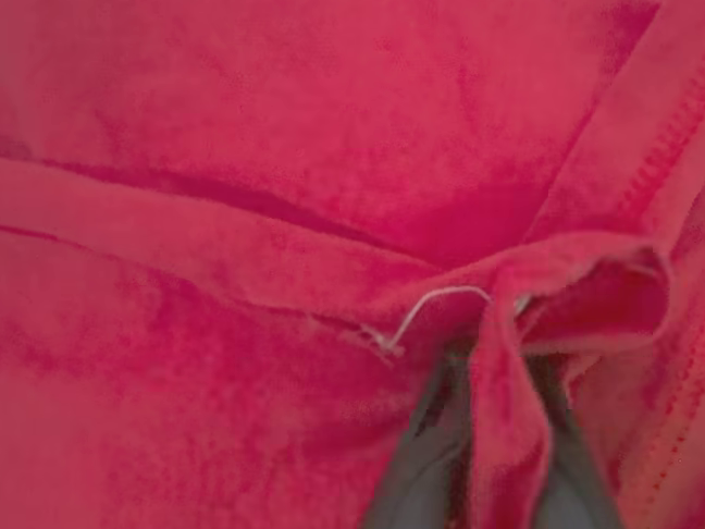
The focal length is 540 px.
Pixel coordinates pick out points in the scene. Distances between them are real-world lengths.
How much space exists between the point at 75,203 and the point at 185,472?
0.057 meters

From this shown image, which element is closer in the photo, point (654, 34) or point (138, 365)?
point (654, 34)

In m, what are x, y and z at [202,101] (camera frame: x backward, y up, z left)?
(-0.118, 0.033, 0.030)

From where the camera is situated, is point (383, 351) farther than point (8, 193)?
No

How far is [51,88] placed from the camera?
12.9 centimetres

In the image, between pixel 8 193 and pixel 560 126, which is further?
pixel 8 193

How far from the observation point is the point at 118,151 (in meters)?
0.121

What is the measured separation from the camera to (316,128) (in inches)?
4.30

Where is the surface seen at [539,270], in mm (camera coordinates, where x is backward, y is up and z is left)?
(-84, -1, -30)

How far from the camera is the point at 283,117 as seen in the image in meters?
0.112

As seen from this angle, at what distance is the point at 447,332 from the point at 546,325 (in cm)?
1.7

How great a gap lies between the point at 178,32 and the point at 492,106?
69mm

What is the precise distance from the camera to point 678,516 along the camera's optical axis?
3.01 inches

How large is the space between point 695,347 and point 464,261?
4.2cm

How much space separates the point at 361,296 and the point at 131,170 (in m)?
0.057

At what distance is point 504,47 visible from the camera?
10.0cm

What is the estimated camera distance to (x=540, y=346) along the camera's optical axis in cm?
8.2

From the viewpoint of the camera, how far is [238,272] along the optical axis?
0.104 m

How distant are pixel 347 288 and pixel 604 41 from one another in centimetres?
6.8

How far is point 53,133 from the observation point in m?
0.127

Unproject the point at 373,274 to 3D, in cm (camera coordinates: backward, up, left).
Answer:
(-9.7, -0.2, -0.4)
